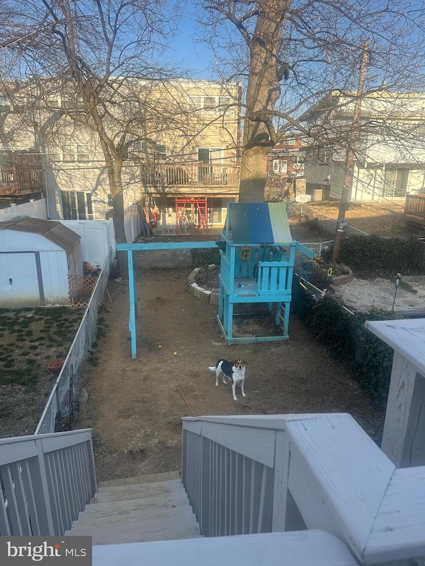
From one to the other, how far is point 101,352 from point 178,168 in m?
13.8

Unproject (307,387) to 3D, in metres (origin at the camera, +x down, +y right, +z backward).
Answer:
(1.94, 1.77, -6.99)

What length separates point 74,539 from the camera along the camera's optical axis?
104 cm

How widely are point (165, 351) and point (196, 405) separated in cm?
225

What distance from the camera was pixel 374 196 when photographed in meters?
25.9

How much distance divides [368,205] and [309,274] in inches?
558

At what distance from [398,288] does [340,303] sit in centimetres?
482

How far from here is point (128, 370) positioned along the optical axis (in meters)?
7.70

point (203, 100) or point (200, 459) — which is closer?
point (200, 459)

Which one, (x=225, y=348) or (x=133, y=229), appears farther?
(x=133, y=229)

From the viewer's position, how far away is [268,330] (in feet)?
31.1

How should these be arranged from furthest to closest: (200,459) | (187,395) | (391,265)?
(391,265) → (187,395) → (200,459)

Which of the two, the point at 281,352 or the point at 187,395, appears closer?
the point at 187,395

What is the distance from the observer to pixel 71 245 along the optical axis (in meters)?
11.5

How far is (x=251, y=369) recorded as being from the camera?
7730 millimetres

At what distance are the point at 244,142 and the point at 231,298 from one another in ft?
15.8

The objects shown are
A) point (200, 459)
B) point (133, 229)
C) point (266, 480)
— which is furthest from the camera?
point (133, 229)

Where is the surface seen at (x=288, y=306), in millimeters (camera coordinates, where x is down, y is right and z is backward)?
(567, 1802, -8883)

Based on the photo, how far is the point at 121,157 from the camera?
45.2ft

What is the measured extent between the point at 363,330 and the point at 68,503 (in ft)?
18.5

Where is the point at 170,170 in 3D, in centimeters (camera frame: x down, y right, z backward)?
(-601, -225, -1997)

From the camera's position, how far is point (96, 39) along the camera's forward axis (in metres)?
9.16

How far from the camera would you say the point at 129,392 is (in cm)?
692
